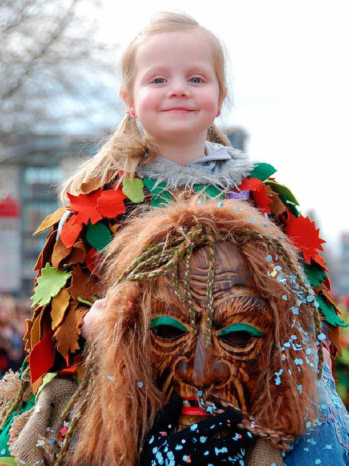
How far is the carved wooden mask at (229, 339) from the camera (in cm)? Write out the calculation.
Opposite edges: (221, 243), (222, 403)
Actual span ~ 19.3 cm
Apparent span = sqrt((222 - 221)**2 + (403 - 243)**2) = 160 px
Focal length ~ 1340 px
Distance from the camera = focal length * actual span / apparent span = 1340 * 19.3 / 160 = 161.6 cm
